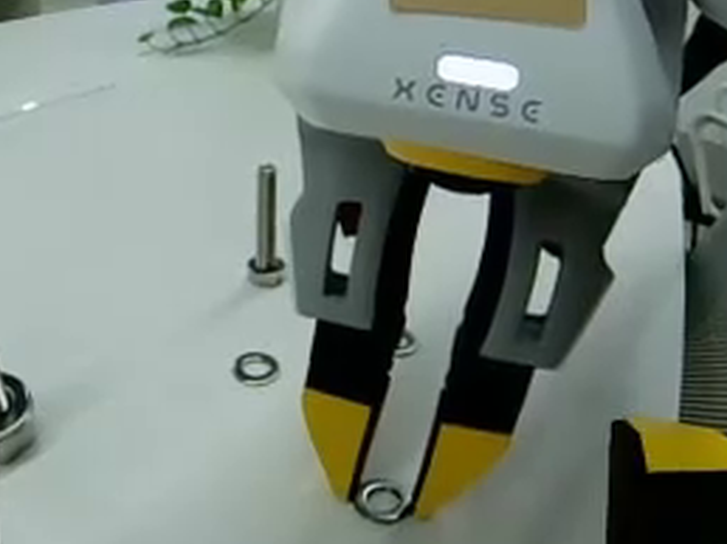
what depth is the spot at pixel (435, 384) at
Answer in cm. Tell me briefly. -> Close to 24.5 cm.
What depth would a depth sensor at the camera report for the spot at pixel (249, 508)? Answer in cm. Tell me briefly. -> The camera is 18.3 cm from the spot at pixel (249, 508).
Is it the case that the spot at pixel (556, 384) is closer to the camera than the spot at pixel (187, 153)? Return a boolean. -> true
